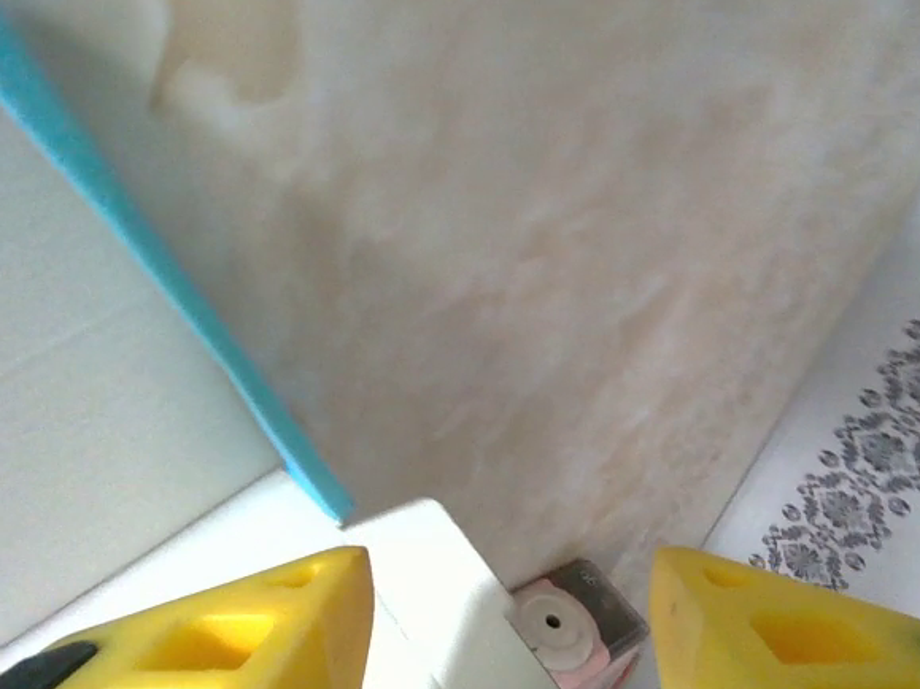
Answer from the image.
From the camera, how far is the paper box seen at (96, 367) (millimeters)? ~130 mm
Compute the lateral displacement of the paper box seen at (96, 367) from the center of the fingertips. In millimeters, please. left by 87 mm
